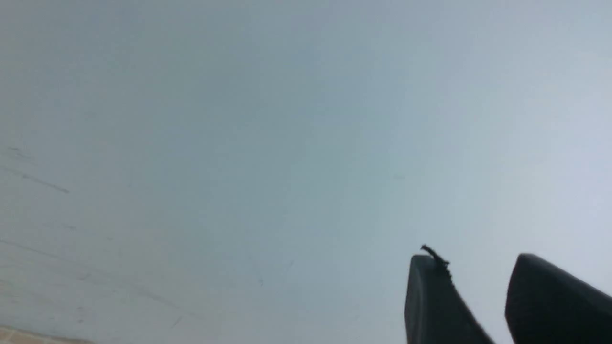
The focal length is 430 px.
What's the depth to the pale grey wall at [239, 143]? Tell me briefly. Depth: 36.9 centimeters.
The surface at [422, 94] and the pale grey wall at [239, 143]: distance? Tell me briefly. approx 15.9 centimeters
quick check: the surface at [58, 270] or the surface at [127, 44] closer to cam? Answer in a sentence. I'd say the surface at [127, 44].
